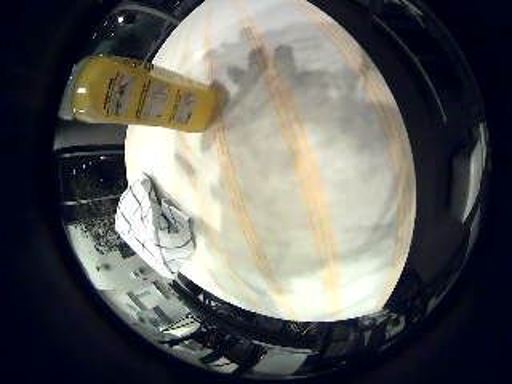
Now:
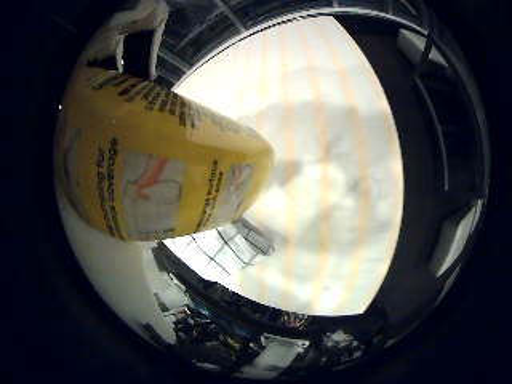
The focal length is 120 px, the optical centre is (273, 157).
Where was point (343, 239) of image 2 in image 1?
[268, 188]
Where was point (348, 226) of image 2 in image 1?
[267, 156]
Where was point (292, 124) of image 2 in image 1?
[187, 64]
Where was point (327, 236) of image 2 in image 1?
[237, 187]
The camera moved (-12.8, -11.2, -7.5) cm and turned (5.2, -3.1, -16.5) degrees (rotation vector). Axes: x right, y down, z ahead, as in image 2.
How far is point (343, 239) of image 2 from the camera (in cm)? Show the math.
Match in image 1: (268, 188)
Lens distortion: too large to triangulate
Depth by eye ≈ 16.5 cm
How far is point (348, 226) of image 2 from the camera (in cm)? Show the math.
Match in image 1: (267, 156)
Lens distortion: too large to triangulate
Depth by eye ≈ 16.8 cm
